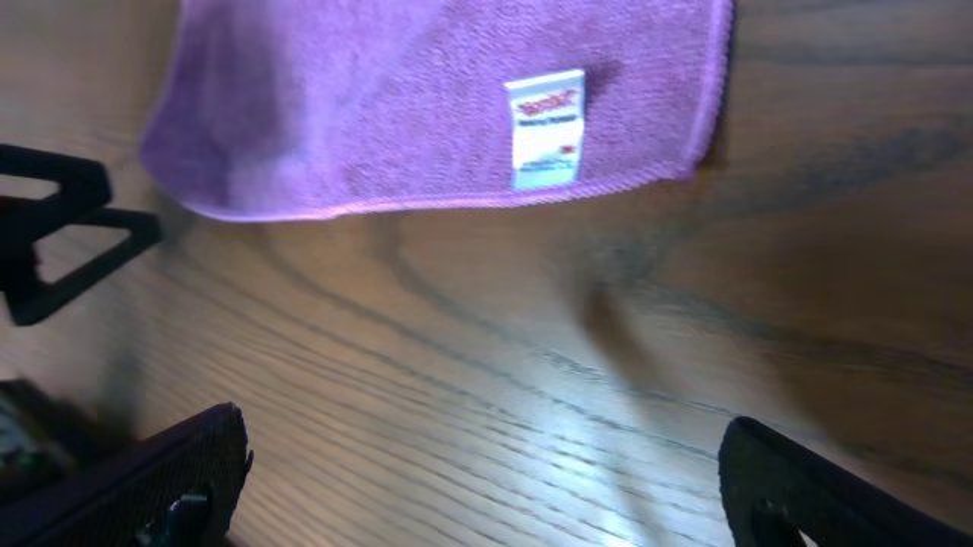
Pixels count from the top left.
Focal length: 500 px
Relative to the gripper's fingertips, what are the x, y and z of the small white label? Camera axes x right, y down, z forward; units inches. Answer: [0.7, -3.3, 1.8]
